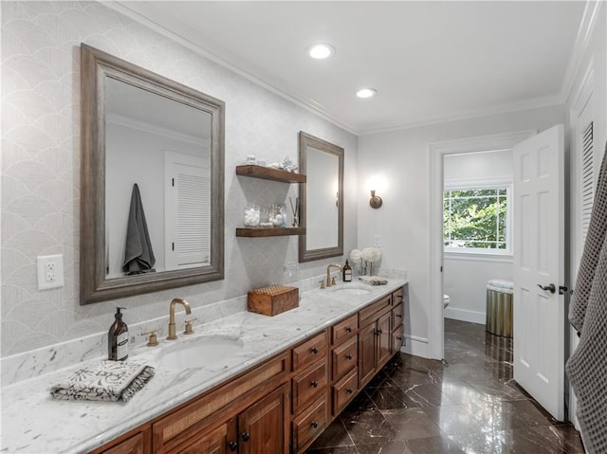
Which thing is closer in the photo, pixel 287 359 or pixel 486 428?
pixel 287 359

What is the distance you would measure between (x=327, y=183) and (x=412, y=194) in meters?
0.94

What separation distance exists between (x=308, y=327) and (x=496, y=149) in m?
2.55

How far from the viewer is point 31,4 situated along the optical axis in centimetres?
126

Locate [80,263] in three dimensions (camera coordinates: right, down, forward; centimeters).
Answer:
(-96, 15, 141)

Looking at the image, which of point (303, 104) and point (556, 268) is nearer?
point (556, 268)

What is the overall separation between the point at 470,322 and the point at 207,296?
4038mm

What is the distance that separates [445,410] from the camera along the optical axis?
96.9 inches

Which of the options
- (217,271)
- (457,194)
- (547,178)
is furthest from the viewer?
(457,194)

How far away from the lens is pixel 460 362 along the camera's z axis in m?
3.30

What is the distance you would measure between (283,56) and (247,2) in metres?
0.53

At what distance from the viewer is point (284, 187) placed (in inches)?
104

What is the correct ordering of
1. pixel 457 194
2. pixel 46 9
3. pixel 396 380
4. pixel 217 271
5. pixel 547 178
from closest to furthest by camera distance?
pixel 46 9 < pixel 217 271 < pixel 547 178 < pixel 396 380 < pixel 457 194

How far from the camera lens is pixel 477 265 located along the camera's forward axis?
4.65 meters

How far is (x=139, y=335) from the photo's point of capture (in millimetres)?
1610

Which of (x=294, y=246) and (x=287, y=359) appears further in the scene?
(x=294, y=246)

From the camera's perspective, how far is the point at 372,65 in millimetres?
2221

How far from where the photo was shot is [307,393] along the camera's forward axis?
1.90 metres

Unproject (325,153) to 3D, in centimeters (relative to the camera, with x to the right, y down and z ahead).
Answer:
(22, -72, 318)

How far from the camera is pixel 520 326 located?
2.79 meters

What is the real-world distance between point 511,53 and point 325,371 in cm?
233

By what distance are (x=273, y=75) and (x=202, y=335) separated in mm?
1821

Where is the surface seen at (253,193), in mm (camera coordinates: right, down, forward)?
(-357, -238, 2344)
